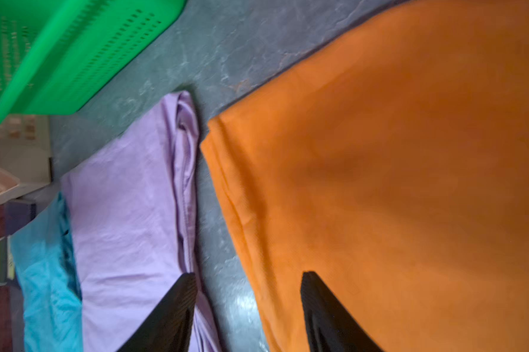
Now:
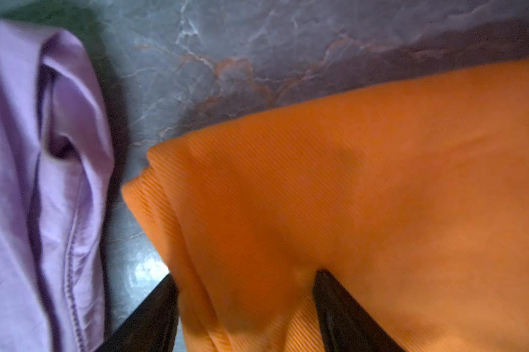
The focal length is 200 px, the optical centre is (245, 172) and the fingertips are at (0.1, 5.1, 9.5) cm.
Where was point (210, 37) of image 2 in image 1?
[232, 76]
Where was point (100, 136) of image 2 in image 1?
[194, 126]
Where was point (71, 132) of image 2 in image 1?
[185, 123]
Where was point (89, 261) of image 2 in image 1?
[189, 181]
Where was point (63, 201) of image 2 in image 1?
[182, 148]
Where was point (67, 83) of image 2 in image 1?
[184, 108]
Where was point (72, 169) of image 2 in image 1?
[184, 134]
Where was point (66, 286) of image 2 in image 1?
[181, 189]
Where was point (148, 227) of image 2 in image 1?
[208, 159]
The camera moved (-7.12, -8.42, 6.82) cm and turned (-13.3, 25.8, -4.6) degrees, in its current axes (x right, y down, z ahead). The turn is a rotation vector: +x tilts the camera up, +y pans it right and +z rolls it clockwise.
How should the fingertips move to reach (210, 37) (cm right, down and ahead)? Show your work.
In image 1: (232, 76)
Lens distortion: small
Without the rotation = (232, 76) rotated by (13.3, -25.8, 4.6) degrees = (133, -17)
Shift in x = 133 - 210 = -77 px
Pixels from centre = 133 - 245 = -112 px
Depth = (focal length × move right - pixels from centre × move ahead) / shift = (200 × (-7.12) - (-112) × 6.82) / (-77) = (-1424 - (-763.84)) / (-77) = -660.16 / (-77) = 8.6 cm
Right of the camera ≈ -1.5 cm
Down from the camera ≈ -5.5 cm
Offset = (right, down, depth) - fingertips = (-1.5, -5.5, 8.6) - (0.1, 5.1, 9.5) = (-1.6, -10.6, -0.9) cm
Between the fingers? no
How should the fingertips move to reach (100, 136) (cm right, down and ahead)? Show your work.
In image 1: (194, 126)
Lens distortion: small
Without the rotation = (194, 126) rotated by (13.3, -25.8, 4.6) degrees = (71, 41)
Shift in y = 41 - 136 = -95 px
Pixels from centre = 41 - 172 = -131 px
Depth = (focal length × move down - pixels from centre × move ahead) / shift = (200 × (-8.42) - (-131) × 6.82) / (-95) = (-1684 - (-893.42)) / (-95) = -790.58 / (-95) = 8.3 cm
Right of the camera = (x - centre x) × depth / focal length = (100 - 245) × 8.3 / 200 = -6.0 cm
Down from the camera = (y - centre y) × depth / focal length = (136 - 172) × 8.3 / 200 = -1.5 cm
Offset = (right, down, depth) - fingertips = (-6.0, -1.5, 8.3) - (0.1, 5.1, 9.5) = (-6.1, -6.6, -1.2) cm
Between the fingers? no
